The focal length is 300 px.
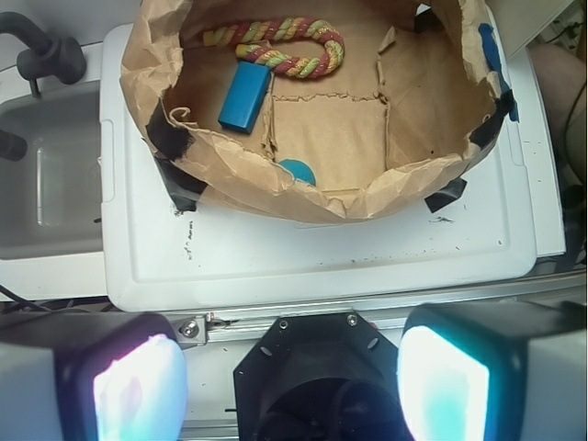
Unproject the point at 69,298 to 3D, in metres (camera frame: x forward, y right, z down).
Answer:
(0.297, -0.215, 0.075)

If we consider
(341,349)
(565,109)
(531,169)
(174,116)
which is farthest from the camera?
(565,109)

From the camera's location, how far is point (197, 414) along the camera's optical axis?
0.30m

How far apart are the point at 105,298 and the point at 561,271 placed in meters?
0.46

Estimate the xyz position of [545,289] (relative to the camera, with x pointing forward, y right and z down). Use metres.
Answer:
(0.274, 0.260, 0.064)

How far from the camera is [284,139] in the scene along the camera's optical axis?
0.930 feet

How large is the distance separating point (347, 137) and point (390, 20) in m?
0.13

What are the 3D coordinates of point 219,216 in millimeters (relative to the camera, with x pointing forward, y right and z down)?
(287, -57, -8)

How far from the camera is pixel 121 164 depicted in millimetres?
293

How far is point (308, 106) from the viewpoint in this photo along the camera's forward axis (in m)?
0.28

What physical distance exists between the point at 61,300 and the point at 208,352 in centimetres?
16.1

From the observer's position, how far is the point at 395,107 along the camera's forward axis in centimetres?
28.0

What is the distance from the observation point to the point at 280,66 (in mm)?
276

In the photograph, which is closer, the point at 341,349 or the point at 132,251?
the point at 341,349

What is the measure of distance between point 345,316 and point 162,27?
261 mm

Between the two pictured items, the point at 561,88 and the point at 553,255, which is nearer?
the point at 553,255

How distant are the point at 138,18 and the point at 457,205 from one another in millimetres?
299

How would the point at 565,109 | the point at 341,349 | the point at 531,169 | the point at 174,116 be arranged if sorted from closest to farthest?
the point at 174,116 → the point at 341,349 → the point at 531,169 → the point at 565,109

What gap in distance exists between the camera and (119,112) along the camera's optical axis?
0.981 feet

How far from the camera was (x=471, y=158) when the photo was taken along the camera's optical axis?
0.16 meters

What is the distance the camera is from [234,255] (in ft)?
0.93

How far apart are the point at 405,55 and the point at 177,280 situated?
30.8cm

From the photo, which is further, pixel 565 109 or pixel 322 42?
pixel 565 109
